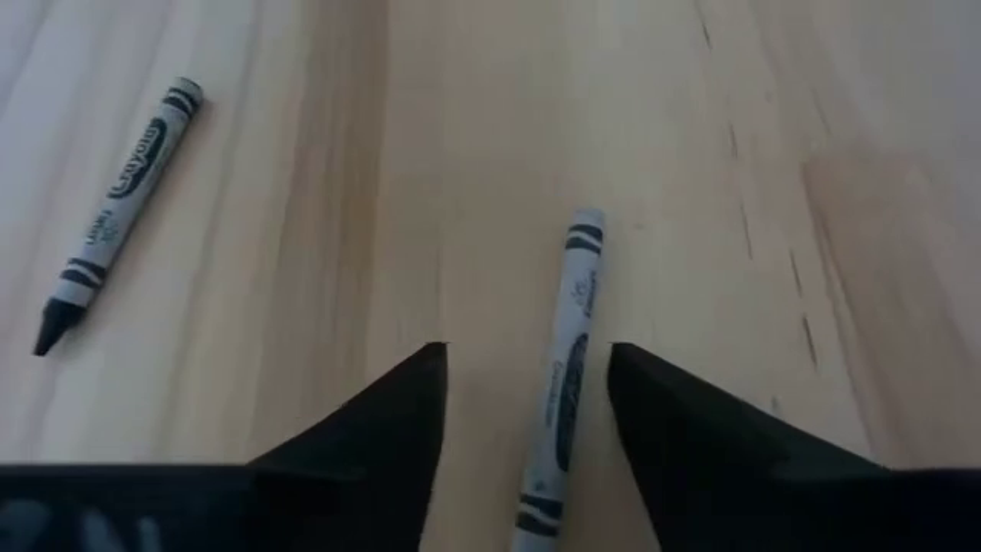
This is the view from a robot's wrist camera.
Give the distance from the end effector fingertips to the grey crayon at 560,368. about 0.7 centimeters
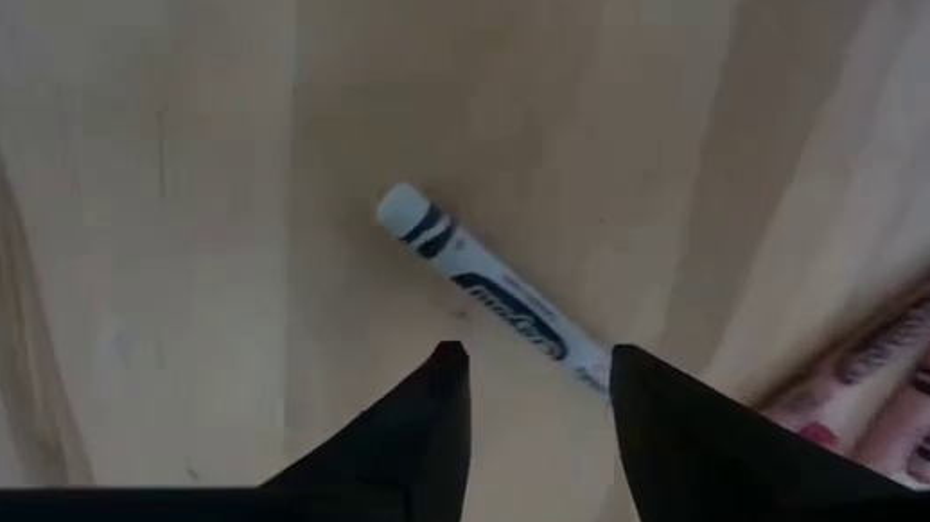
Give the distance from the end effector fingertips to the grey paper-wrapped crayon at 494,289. about 1.8 centimeters
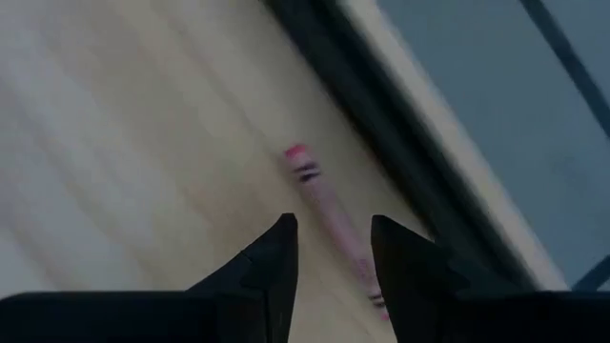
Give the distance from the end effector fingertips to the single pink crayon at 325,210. about 2.1 centimeters
